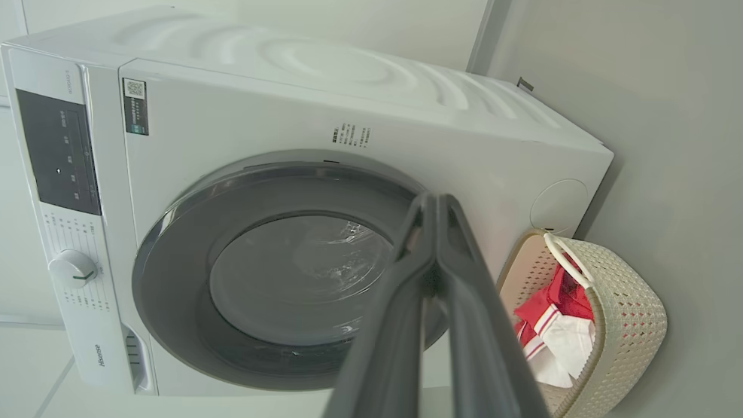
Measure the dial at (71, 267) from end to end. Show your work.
Actual span ≈ 4.3 cm
Endpoints: (59, 253), (86, 284)
Span in pixels = √((86 − 59)² + (284 − 253)²) = 41 px
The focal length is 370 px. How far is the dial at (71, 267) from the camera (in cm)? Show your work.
Distance = focal length × actual span / span in pixels = 370 × 4.3 / 41 = 38.8 cm
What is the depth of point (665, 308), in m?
0.43
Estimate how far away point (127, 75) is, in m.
0.33
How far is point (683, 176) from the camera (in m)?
0.44
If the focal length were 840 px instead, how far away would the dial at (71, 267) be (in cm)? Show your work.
Distance = focal length × actual span / span in pixels = 840 × 4.3 / 41 = 88.1 cm
